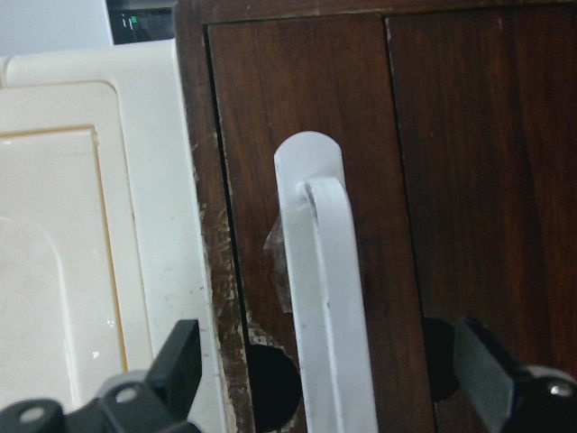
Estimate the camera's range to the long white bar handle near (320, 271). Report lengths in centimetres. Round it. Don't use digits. Fifteen centimetres.
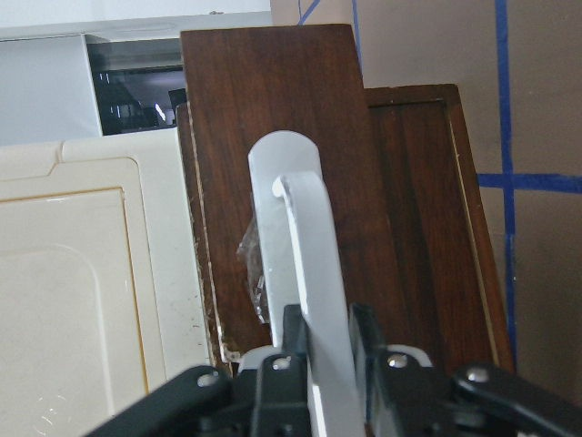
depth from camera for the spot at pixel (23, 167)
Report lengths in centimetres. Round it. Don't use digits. Twenty-six centimetres.
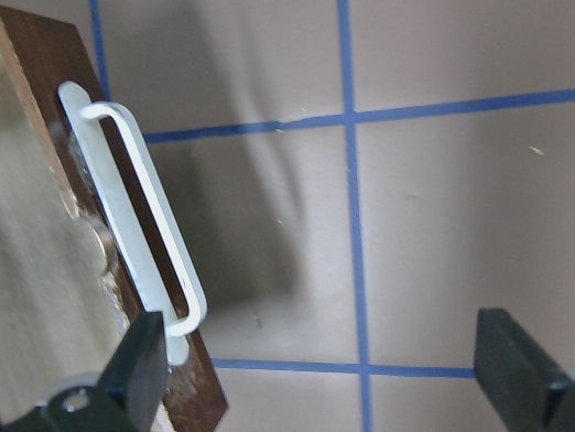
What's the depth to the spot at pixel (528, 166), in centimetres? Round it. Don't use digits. Forty-one centimetres.
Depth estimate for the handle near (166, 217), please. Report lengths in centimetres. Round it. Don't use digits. Thirty-four centimetres.
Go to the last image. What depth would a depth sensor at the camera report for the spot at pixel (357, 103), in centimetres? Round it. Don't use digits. Forty-four centimetres.
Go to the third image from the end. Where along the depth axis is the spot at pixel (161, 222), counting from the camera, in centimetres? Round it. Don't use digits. Eighteen centimetres.
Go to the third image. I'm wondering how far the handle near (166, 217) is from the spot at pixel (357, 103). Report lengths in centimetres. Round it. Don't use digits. Twenty centimetres.
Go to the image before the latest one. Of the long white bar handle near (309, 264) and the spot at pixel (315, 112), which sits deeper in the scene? The spot at pixel (315, 112).
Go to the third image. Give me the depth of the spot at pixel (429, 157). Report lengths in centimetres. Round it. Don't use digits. Forty-three centimetres.
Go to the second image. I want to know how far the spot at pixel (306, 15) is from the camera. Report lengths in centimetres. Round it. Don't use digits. Sixty-four centimetres.
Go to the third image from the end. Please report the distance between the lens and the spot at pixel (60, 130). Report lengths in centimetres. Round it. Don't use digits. Eighteen centimetres.
